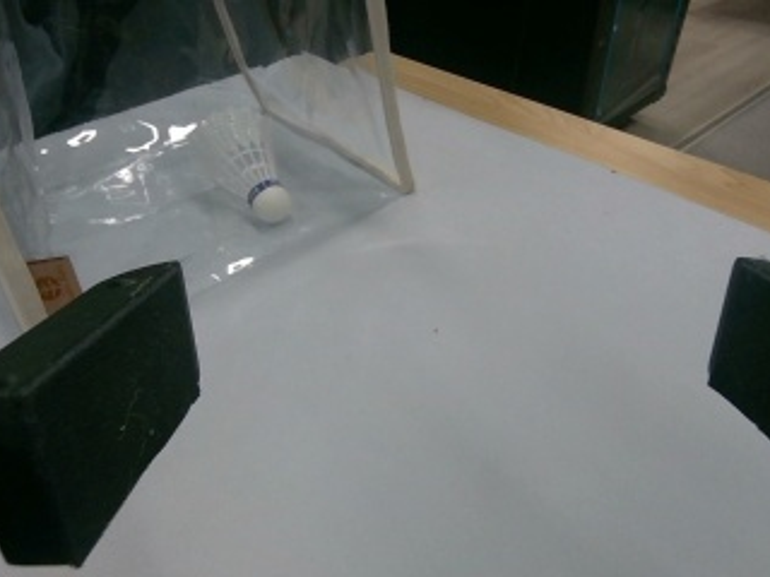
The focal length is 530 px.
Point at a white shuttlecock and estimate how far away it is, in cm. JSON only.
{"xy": [256, 164], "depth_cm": 35.8}
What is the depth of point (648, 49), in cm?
174.4
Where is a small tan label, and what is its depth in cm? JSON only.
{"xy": [54, 287], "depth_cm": 25.5}
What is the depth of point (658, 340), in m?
0.27
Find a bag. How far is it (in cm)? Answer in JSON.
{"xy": [150, 133], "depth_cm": 47.2}
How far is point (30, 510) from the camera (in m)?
0.06
